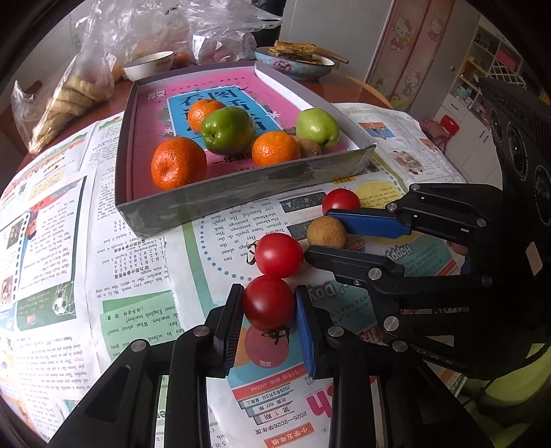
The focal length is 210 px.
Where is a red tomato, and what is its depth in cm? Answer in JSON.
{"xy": [269, 303], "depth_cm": 10.4}
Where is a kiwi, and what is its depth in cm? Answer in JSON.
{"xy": [309, 147], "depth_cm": 17.1}
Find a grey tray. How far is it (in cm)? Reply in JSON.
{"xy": [241, 188], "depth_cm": 14.5}
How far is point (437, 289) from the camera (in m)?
0.072
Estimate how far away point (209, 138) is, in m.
0.152
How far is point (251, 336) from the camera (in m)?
0.117
